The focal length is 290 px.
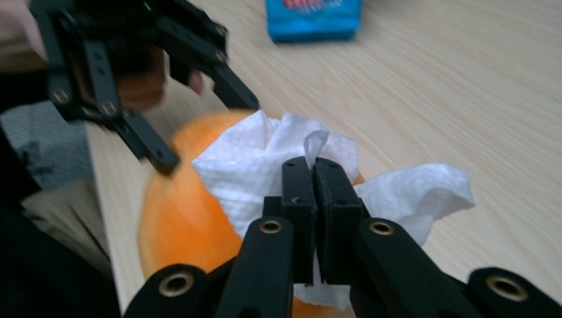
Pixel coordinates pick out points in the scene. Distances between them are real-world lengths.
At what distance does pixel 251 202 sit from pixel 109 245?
0.177 meters

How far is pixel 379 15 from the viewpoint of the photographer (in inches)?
15.67

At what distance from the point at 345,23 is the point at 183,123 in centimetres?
22.0

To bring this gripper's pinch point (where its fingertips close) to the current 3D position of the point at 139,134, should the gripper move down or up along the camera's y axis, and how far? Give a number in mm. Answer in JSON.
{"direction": "up", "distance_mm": 19}

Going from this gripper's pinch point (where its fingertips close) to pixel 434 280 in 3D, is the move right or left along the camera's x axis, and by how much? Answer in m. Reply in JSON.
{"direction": "right", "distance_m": 0.018}

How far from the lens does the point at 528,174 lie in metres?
0.224

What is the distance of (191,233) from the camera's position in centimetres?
11.1

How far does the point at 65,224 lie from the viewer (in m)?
0.332

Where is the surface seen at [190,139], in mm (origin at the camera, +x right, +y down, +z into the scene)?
(-48, -10, 151)

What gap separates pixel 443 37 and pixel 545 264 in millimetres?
275

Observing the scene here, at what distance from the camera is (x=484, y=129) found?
25.6cm

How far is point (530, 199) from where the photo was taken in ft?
0.692

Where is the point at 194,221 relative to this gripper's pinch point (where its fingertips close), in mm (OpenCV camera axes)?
(-43, 18, 1)

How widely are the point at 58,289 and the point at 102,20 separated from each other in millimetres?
241

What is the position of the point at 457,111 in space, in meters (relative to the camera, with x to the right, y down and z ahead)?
(0.168, -0.044, 0.271)

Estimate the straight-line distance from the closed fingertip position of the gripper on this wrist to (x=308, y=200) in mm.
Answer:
39

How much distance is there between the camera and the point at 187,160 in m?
0.143

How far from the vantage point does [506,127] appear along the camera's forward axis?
0.254m

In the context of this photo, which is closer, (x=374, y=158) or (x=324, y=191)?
(x=324, y=191)

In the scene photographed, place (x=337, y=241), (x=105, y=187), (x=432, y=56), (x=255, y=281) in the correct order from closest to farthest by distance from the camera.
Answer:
(x=255, y=281) → (x=337, y=241) → (x=105, y=187) → (x=432, y=56)

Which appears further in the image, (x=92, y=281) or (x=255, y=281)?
(x=92, y=281)

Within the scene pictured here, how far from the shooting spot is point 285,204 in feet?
0.237

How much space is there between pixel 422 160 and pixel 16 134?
5.771 ft

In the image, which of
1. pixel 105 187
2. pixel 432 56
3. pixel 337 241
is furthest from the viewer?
pixel 432 56

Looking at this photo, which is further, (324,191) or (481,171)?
(481,171)

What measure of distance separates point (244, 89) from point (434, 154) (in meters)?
0.170

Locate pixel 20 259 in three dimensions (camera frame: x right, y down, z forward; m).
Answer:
(-0.237, 0.091, 0.261)
